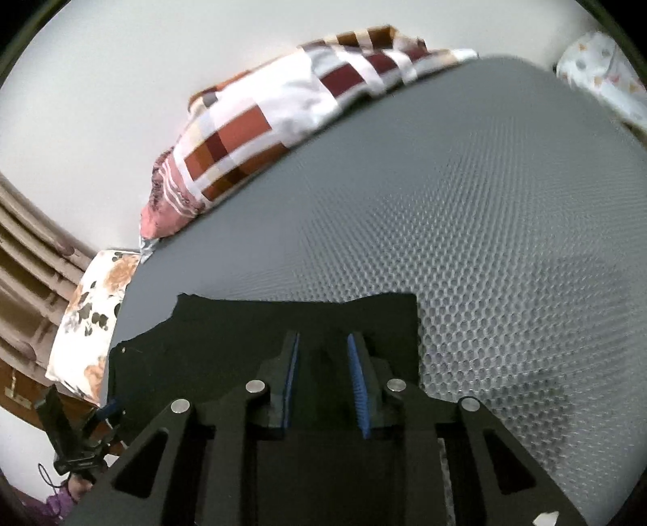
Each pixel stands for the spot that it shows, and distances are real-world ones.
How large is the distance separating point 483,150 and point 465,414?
20.2cm

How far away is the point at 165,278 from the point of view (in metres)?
0.44

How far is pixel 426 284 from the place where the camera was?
14.7 centimetres

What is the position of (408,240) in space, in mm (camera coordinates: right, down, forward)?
(60, -23, 169)

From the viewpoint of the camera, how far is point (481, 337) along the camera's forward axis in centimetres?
11.3

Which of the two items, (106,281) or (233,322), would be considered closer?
(233,322)

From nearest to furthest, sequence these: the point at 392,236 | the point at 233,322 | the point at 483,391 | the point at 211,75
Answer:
the point at 483,391 < the point at 392,236 < the point at 233,322 < the point at 211,75

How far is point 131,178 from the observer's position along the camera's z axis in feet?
1.74

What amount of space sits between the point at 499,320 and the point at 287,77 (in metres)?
0.34

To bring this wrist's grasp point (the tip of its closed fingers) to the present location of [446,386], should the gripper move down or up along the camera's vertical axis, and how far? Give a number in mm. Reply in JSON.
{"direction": "down", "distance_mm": 23}

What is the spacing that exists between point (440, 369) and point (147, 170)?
0.75 m

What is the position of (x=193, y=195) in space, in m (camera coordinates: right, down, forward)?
(-0.218, -0.132, 0.369)

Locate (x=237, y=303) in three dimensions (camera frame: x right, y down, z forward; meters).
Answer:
(-0.084, 0.029, 0.237)

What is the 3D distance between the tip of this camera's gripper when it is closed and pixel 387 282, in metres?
0.06

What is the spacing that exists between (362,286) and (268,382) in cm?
10.7

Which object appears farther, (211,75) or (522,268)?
(211,75)

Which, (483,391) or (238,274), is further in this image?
(238,274)

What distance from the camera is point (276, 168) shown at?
358mm

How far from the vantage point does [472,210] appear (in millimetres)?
149

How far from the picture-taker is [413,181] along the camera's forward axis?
0.19 m

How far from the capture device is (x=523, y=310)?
103 millimetres

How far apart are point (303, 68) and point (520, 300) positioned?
34.1 cm

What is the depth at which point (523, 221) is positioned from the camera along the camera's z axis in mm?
122

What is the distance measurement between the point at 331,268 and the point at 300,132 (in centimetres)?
23.9

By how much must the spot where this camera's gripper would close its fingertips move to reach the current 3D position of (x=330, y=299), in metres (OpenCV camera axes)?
(0.005, -0.018, 0.056)

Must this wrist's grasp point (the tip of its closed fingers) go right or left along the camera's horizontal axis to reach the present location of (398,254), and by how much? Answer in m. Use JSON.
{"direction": "right", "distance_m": 0.052}

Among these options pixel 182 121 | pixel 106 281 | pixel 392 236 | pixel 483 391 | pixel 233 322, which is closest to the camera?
pixel 483 391
